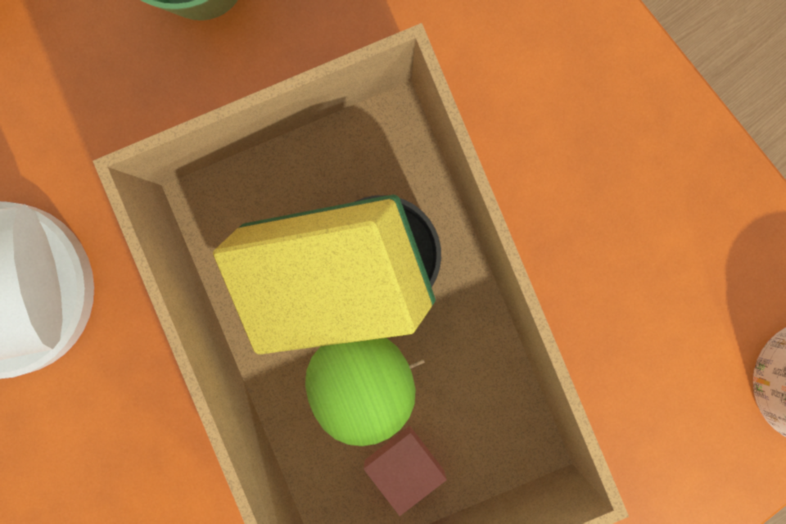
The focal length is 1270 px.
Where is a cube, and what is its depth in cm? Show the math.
Location: (404, 471)
Edges: (380, 489), (429, 451)
Size in the image = sqrt((429 - 380)**2 + (489 - 451)**2) = 62 px
Physical size ~ 4.1 cm
Distance = focal length * physical size / size in the image = 1270 * 4.1 / 62 = 84.0 cm
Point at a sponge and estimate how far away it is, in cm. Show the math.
Location: (326, 276)
Edges: (231, 297), (421, 260)
Size in the image = sqrt((421 - 231)**2 + (297 - 260)**2) = 194 px
Physical size ~ 11.9 cm
Distance = focal length * physical size / size in the image = 1270 * 11.9 / 194 = 77.9 cm
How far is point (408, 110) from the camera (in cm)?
88.1
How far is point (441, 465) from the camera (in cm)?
88.1
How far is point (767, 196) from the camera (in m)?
0.884
